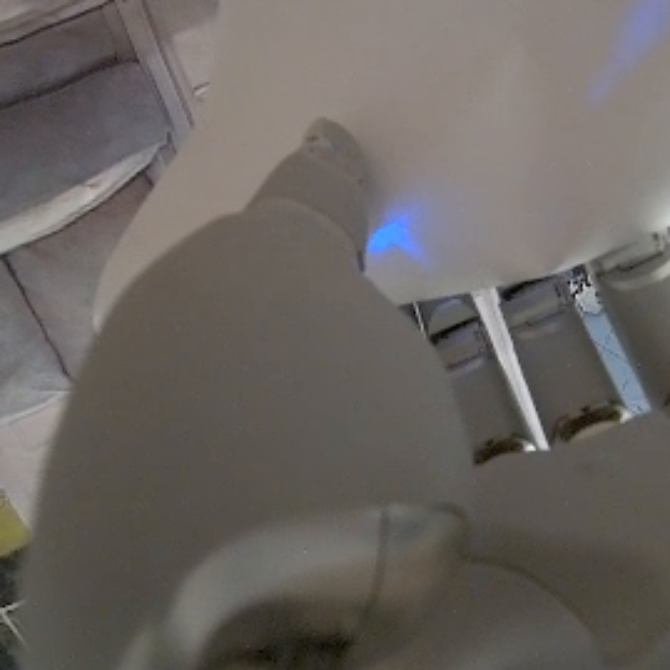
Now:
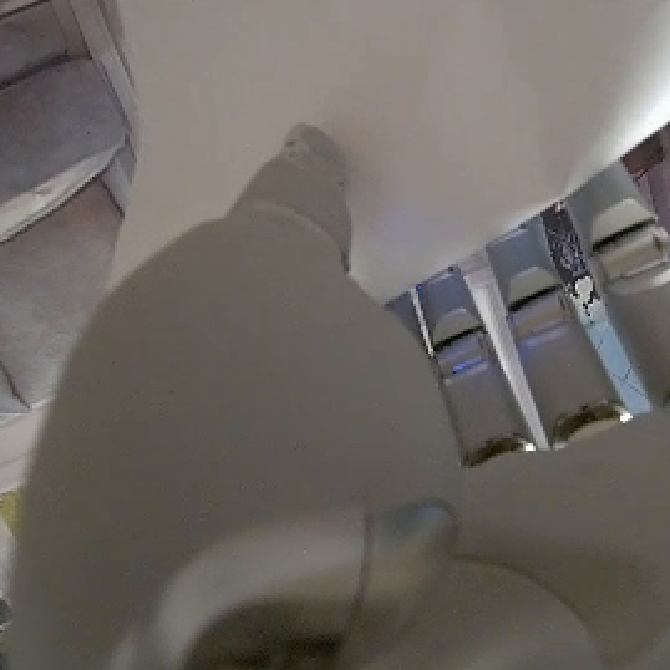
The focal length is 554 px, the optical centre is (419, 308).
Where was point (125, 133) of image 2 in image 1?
[168, 130]
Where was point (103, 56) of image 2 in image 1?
[149, 59]
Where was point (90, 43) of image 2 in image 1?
[138, 47]
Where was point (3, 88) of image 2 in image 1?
[58, 89]
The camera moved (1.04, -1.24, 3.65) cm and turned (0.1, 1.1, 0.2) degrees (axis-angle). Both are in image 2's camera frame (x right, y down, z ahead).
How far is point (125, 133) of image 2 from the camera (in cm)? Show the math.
Match in image 1: (168, 130)
Lens distortion: small, but non-square pixels can throw off triangulation
Depth ≈ 53.7 cm
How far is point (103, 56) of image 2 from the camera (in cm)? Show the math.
Match in image 1: (149, 59)
Lens distortion: small, but non-square pixels can throw off triangulation
Depth ≈ 51.7 cm
